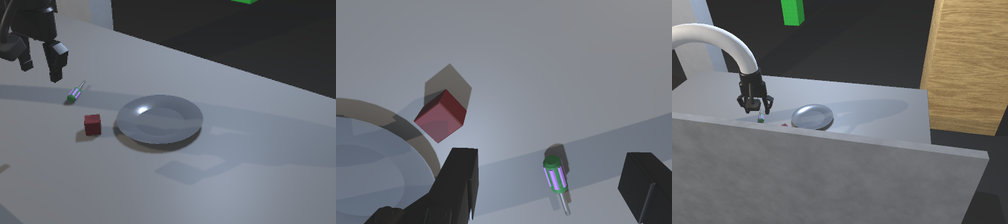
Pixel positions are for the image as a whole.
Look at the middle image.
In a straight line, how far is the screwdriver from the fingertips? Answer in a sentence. From the end effector fingertips to the screwdriver it is 16.8 centimeters.
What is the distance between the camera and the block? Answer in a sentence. The distance between the camera and the block comes out to 19.9 centimeters.
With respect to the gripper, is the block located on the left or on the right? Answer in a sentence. The block lies to the gripper's left.
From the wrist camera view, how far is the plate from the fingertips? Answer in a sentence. Measured from the fingertips, the plate is 24.2 centimeters away.
